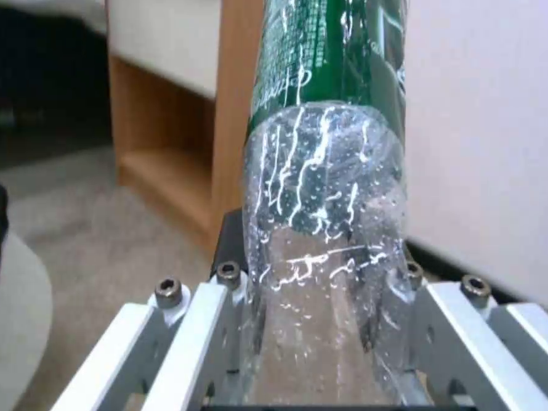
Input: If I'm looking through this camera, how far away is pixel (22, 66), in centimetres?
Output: 67.7 centimetres
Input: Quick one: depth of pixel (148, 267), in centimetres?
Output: 61.1 centimetres
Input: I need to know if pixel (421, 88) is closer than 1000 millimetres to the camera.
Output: Yes
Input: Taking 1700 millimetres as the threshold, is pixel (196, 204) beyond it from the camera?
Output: No
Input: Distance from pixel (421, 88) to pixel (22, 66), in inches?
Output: 35.4 inches
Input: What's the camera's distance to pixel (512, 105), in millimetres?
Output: 580 millimetres
